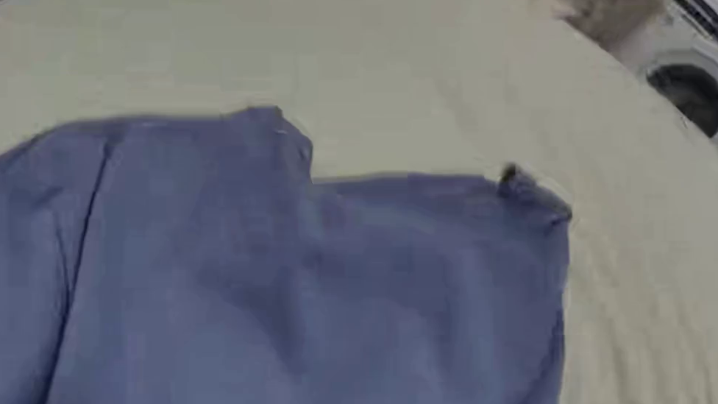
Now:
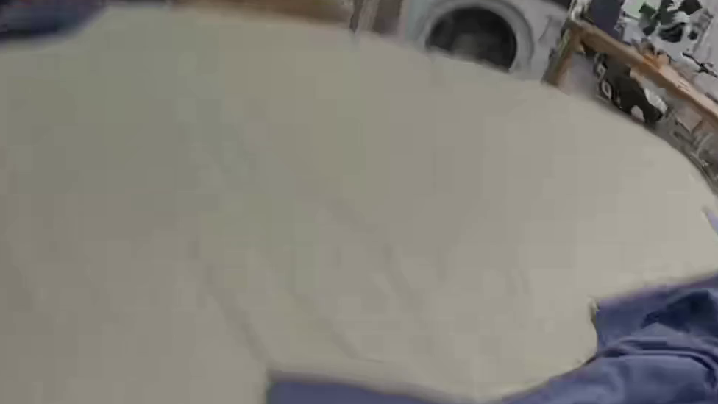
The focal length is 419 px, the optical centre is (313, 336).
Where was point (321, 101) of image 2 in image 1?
[636, 147]
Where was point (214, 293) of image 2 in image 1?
[614, 369]
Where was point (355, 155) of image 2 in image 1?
[676, 232]
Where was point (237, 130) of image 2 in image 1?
[589, 154]
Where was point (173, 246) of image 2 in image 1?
[576, 292]
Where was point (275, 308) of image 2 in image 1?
[651, 403]
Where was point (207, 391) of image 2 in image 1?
out of view
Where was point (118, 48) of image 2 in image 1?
out of view
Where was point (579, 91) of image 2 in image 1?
out of view
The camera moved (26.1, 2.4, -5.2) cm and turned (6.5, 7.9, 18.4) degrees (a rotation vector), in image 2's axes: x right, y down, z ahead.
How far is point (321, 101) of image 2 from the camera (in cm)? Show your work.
Match in image 1: (636, 147)
Lens distortion: too large to triangulate
Estimated depth ≈ 54.2 cm
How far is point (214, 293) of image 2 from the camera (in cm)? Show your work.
Match in image 1: (614, 369)
Lens distortion: too large to triangulate
Estimated depth ≈ 33.0 cm
